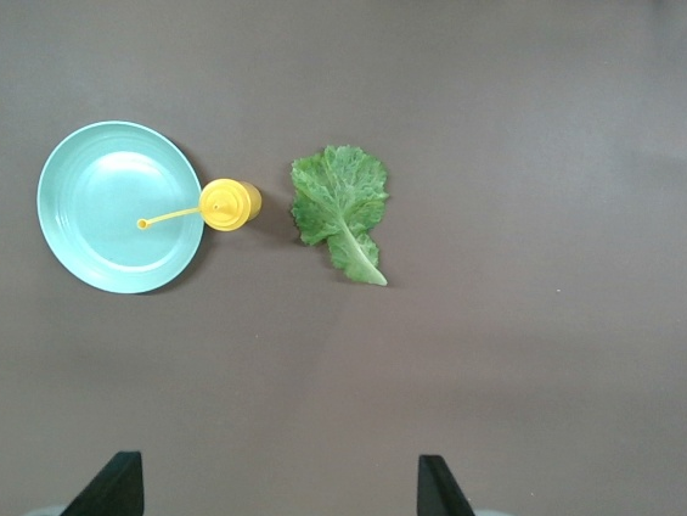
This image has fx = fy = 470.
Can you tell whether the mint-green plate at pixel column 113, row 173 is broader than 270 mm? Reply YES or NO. NO.
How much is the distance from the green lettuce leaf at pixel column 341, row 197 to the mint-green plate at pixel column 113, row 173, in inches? 10.7
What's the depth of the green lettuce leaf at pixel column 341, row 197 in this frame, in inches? 21.4
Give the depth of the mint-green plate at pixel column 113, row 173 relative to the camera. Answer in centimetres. 55.8
